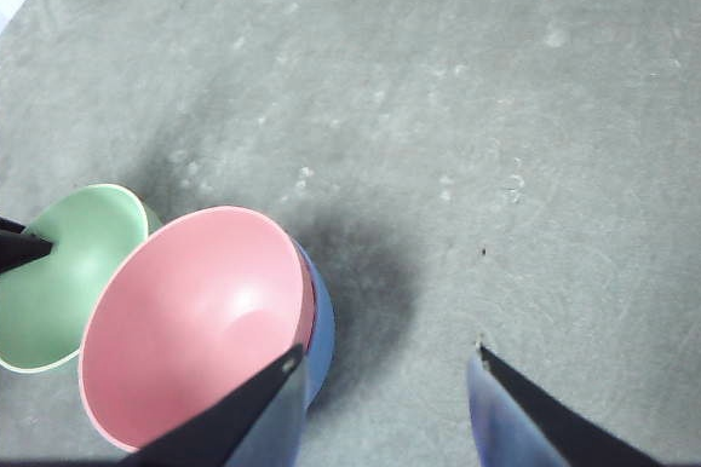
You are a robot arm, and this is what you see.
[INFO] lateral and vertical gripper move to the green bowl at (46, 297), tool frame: left: 268 millimeters / down: 116 millimeters
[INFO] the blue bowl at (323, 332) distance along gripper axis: 170 millimeters
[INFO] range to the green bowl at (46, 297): 431 millimeters
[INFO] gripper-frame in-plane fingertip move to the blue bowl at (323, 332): left: 38 millimeters / down: 89 millimeters
